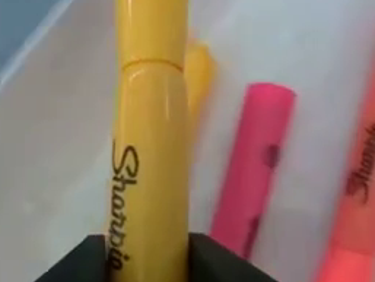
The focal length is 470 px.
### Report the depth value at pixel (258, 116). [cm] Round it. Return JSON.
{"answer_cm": 18}

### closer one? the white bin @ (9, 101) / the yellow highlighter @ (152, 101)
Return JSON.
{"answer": "yellow highlighter"}

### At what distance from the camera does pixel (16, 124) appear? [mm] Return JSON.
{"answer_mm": 140}

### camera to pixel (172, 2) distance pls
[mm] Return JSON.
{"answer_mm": 104}

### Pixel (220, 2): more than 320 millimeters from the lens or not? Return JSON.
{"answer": false}

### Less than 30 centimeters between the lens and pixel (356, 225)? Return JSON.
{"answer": true}

